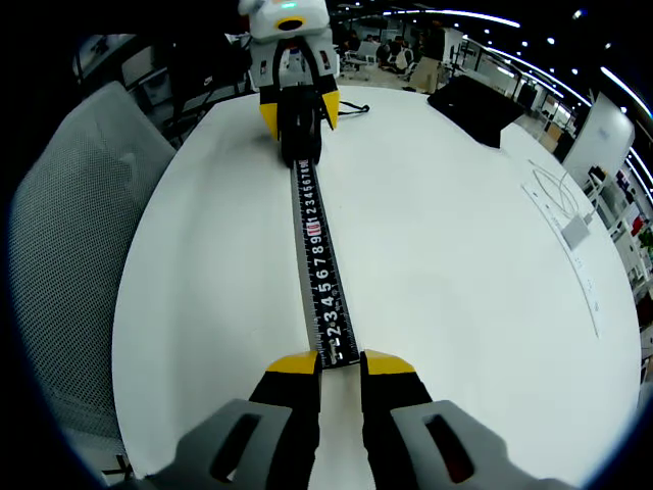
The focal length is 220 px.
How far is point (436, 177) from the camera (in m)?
0.240
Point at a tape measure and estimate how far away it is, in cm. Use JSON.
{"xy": [324, 303], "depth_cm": 13.5}
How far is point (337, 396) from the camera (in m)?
0.114
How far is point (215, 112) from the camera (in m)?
0.365
